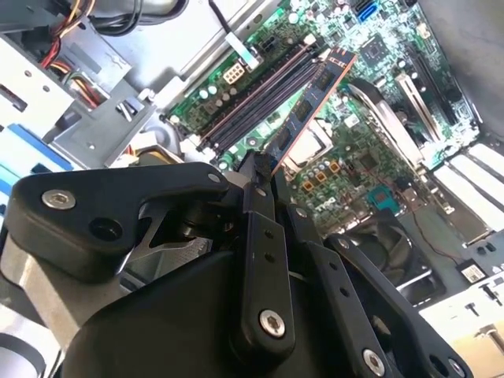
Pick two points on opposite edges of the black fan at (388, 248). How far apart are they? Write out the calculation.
Real span ≈ 9.9 cm
Edges: (367, 220), (428, 300)
Apparent span = √((428 − 367)² + (300 − 220)²) = 101 px
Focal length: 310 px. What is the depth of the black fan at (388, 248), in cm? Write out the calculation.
Distance = focal length × real span ÷ apparent span = 310 × 9.9 ÷ 101 = 30.4 cm
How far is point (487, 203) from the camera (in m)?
0.290
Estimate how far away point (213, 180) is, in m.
0.112
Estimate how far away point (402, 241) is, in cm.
28.9
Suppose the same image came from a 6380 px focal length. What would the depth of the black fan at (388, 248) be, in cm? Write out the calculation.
Distance = focal length × real span ÷ apparent span = 6380 × 9.9 ÷ 101 = 625.4 cm
